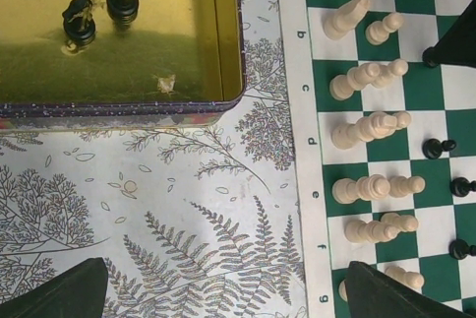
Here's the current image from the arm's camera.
**lateral delta fingertips to the black chessman near 462,186
Measure in cm. Tell me briefly.**
17.7 centimeters right, roughly.

**Left or right: where is the black pawn near 436,147 relative to the jaws? Tell me briefly.**
Confirmed: right.

**Along the gripper's forward direction, how far do the fingertips have left to the black chessman near 462,186 in cm? Tell me briefly.**
14.3 centimeters or so.

**What's the remaining forward stroke to the black pawn near 436,147 in cm? Tell me briefly.**
Approximately 16.1 centimeters.

